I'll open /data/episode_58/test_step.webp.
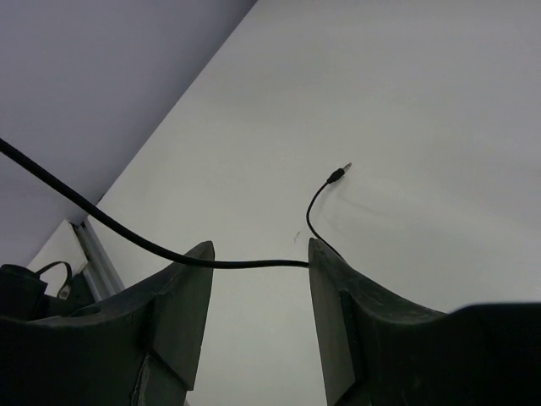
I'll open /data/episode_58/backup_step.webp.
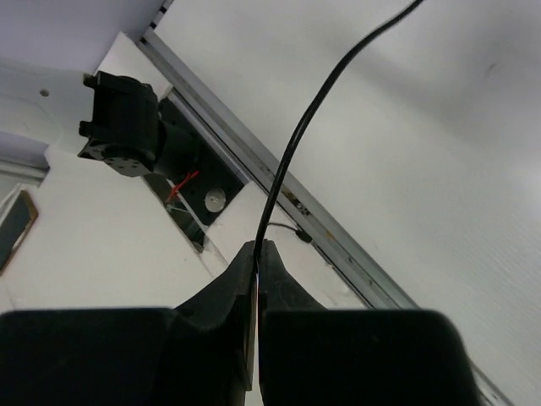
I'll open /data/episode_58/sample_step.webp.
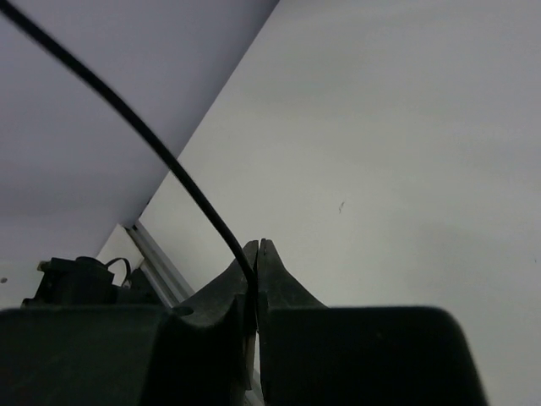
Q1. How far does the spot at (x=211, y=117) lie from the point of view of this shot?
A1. 66.1 cm

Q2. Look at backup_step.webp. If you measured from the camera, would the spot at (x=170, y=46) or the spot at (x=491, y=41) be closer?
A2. the spot at (x=491, y=41)

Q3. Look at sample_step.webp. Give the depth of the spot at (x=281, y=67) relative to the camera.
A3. 56.8 cm

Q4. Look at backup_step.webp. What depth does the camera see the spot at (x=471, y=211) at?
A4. 27.1 cm

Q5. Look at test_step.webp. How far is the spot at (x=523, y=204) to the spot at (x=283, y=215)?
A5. 20.5 cm

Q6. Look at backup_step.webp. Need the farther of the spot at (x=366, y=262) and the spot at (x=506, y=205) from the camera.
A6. the spot at (x=366, y=262)

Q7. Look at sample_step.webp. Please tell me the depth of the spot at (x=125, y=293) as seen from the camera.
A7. 45.9 cm

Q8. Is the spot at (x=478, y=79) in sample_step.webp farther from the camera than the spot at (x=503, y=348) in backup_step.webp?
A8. yep

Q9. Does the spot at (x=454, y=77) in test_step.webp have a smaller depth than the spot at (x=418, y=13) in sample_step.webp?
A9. yep

